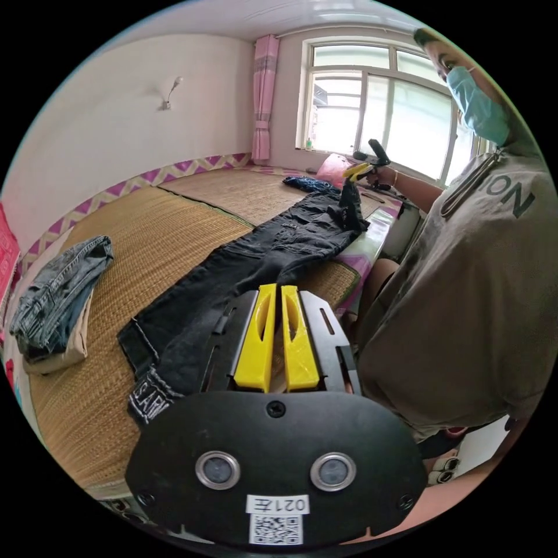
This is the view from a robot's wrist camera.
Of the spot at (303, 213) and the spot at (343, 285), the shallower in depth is the spot at (343, 285).
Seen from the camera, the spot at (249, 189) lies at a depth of 100.3 cm.
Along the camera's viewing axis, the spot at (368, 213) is 83.3 cm out.
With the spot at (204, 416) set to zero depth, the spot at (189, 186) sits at 112.8 cm.
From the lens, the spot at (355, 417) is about 4.1 cm away.
